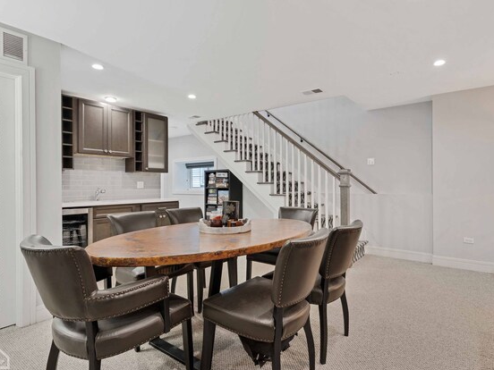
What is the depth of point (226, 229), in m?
2.100
